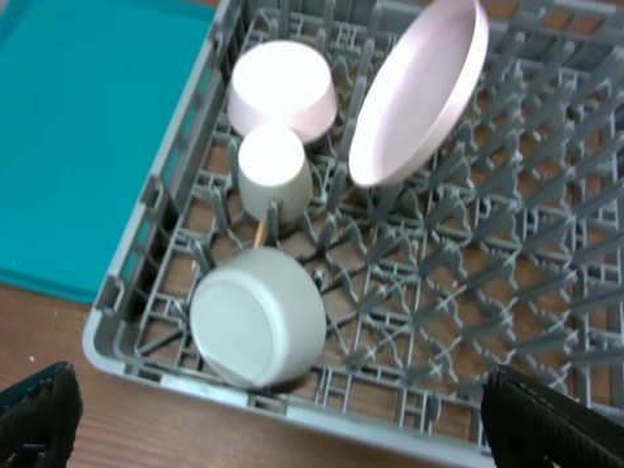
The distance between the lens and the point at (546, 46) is 20.6 inches.
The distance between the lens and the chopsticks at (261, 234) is 16.3 inches.
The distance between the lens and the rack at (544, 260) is 18.1 inches.
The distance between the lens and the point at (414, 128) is 15.9 inches.
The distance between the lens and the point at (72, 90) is 19.8 inches.
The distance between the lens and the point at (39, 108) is 19.3 inches.
